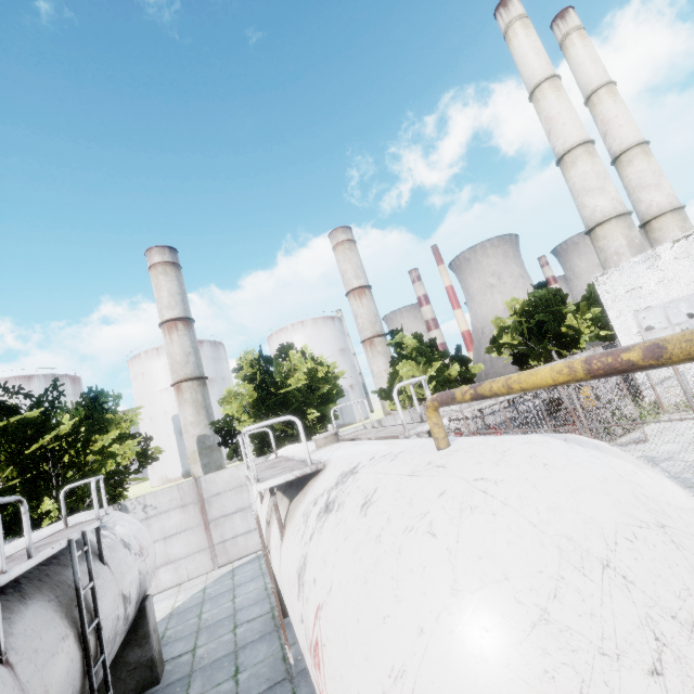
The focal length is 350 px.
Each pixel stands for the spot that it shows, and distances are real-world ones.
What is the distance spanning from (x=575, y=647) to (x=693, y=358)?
1365 millimetres

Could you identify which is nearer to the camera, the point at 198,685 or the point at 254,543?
the point at 198,685

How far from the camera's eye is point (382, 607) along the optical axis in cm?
202

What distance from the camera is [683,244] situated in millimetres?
16781

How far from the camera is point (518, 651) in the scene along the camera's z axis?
63.2 inches

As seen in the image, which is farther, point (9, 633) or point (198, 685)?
point (198, 685)

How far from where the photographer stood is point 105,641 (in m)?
5.68

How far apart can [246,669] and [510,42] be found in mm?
41833

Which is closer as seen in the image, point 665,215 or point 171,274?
point 665,215

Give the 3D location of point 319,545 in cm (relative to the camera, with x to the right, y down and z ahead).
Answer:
(-27, 193, 337)

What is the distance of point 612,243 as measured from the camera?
24.8 metres

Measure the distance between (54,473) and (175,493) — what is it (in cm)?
427

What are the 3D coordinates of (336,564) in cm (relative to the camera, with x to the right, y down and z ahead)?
(-8, 177, 283)

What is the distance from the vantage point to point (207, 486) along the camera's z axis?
49.0ft

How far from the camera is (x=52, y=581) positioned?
17.1ft

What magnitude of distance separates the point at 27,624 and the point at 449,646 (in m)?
5.44

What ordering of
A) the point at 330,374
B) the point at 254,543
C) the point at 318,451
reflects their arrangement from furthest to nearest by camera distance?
the point at 330,374 → the point at 254,543 → the point at 318,451

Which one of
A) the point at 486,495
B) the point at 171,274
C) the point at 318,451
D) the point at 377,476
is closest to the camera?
the point at 486,495

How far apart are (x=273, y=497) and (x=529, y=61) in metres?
37.3

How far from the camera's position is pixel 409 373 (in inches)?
816

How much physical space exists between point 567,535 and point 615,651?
470mm

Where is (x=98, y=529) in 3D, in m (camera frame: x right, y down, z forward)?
(-4.83, 3.54, 6.73)

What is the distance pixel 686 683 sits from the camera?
147 cm
